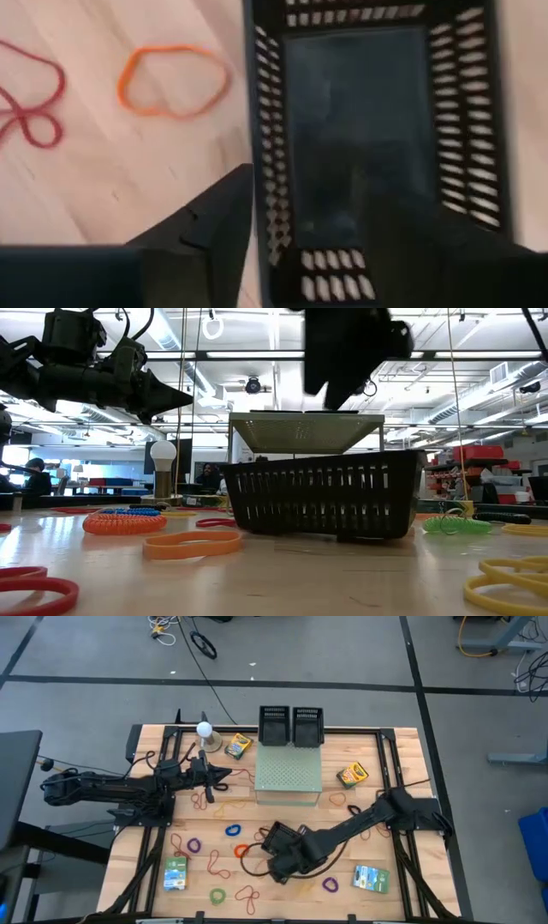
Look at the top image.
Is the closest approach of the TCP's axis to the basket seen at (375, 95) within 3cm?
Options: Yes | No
No

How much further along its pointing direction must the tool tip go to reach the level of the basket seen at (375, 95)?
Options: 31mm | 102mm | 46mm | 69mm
102mm

